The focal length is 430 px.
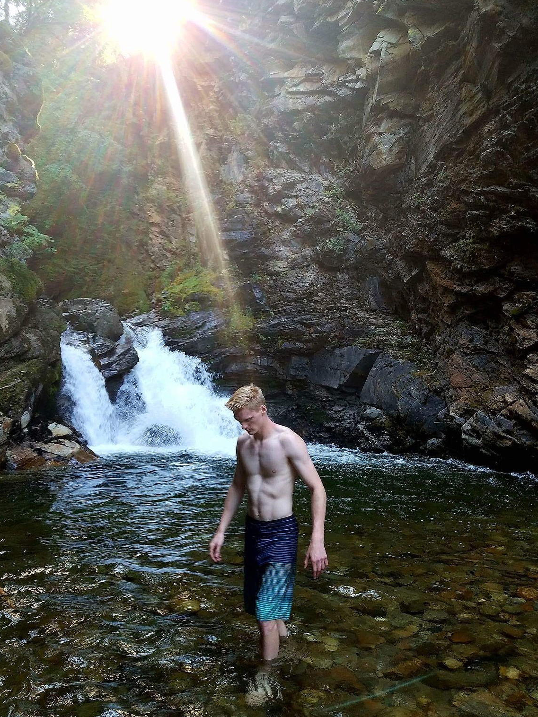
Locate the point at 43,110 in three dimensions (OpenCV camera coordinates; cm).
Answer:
(-1303, -1430, 2509)

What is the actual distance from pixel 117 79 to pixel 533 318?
29987 millimetres

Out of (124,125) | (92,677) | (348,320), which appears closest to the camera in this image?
(92,677)

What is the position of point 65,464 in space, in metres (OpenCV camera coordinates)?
(-5.39, 2.80, 11.47)

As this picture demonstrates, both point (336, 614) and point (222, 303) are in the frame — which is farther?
point (222, 303)

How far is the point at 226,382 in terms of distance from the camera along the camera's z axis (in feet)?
62.6

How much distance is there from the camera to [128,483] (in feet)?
31.6

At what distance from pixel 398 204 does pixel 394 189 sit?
0.78m

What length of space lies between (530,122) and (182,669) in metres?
13.0

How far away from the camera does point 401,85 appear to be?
17.6 metres

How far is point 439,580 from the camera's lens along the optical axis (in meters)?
4.75

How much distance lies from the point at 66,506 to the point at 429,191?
566 inches

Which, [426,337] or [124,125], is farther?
[124,125]

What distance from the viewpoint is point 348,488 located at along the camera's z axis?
9616 millimetres

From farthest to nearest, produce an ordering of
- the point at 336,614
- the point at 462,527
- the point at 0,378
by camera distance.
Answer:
the point at 0,378 > the point at 462,527 > the point at 336,614

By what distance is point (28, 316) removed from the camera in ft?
47.4

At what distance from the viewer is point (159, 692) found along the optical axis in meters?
2.97

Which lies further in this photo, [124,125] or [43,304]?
[124,125]

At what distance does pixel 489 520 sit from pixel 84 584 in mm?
6149

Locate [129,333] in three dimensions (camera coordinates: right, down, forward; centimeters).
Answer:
(-644, -115, 2008)

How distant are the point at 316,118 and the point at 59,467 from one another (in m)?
21.1

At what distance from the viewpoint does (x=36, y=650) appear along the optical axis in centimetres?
342

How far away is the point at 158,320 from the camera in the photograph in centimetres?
2116
